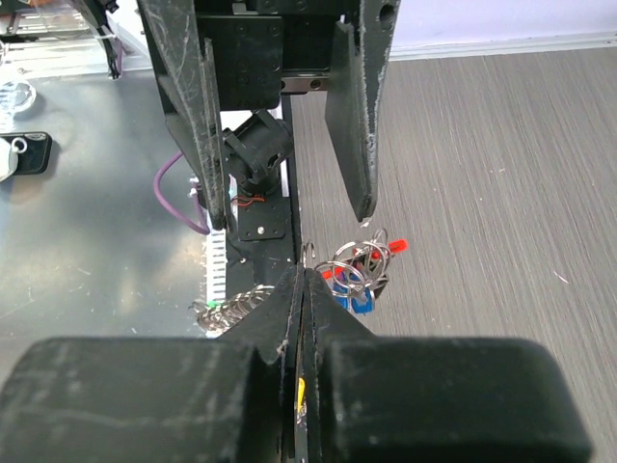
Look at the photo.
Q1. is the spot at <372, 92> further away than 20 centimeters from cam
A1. No.

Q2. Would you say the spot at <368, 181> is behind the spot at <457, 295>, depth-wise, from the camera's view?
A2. No.

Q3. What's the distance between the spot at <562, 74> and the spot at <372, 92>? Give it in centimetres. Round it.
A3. Measured point to point, the spot at <562, 74> and the spot at <372, 92> are 72 centimeters apart.

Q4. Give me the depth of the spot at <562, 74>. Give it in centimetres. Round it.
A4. The range from the camera to the spot at <562, 74> is 68 centimeters.

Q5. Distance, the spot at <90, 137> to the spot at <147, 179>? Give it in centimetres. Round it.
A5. In the real scene, the spot at <90, 137> and the spot at <147, 179> are separated by 14 centimeters, point to point.

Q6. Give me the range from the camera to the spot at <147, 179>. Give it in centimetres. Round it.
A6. In camera coordinates, the spot at <147, 179> has a depth of 60 centimeters.

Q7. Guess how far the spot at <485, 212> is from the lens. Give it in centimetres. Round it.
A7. Along the camera's viewing axis, the spot at <485, 212> is 58 centimeters out.

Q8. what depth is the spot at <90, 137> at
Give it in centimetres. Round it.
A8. The camera sees the spot at <90, 137> at a depth of 63 centimeters.

